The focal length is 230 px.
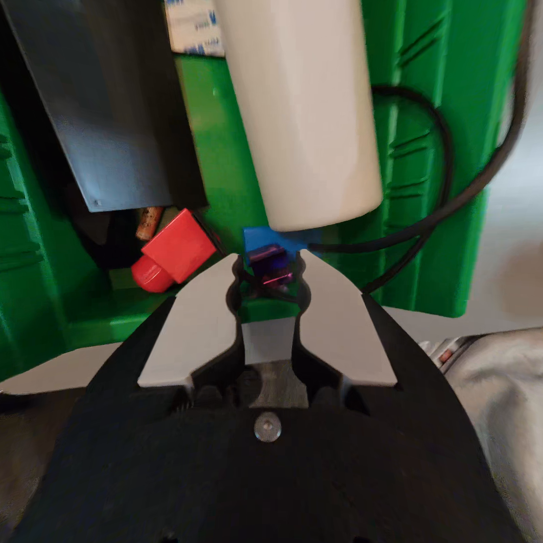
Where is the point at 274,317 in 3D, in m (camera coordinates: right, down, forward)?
(0.002, 0.031, 0.152)

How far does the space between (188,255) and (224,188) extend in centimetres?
6.0

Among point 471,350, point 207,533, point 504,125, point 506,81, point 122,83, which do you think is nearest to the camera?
point 207,533

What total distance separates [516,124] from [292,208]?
9.7cm

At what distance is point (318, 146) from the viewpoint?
11.1cm

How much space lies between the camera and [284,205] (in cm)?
12.6

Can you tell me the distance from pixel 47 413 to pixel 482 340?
4.393 feet

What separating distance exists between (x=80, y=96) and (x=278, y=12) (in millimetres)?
95

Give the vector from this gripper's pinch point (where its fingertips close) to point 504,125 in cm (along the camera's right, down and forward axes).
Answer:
(20.6, -11.8, 5.6)

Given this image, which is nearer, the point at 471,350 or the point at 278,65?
the point at 278,65

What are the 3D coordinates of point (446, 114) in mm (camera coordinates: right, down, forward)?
(83, -75, 108)

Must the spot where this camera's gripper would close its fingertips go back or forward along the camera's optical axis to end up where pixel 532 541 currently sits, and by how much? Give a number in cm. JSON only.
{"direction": "forward", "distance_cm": 9.2}

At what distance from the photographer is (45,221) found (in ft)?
0.379

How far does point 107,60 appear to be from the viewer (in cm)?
11.1

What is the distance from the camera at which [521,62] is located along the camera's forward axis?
3.61 inches

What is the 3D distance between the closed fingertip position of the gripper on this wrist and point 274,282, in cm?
2.0

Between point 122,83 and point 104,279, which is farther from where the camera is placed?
point 104,279

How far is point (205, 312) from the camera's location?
0.085 metres

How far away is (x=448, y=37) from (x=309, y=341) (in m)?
0.148

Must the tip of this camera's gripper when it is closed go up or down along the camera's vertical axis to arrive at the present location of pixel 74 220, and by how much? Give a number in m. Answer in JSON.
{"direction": "up", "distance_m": 0.020}

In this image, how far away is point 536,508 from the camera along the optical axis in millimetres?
237

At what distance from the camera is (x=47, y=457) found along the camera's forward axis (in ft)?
3.001

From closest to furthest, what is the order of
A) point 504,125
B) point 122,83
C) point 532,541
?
1. point 122,83
2. point 504,125
3. point 532,541

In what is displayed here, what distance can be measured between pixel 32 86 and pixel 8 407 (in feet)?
4.079

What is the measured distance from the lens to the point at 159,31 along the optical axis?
5.14 inches

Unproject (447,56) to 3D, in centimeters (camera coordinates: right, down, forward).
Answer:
(8.1, -9.9, 10.4)

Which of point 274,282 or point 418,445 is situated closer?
point 418,445
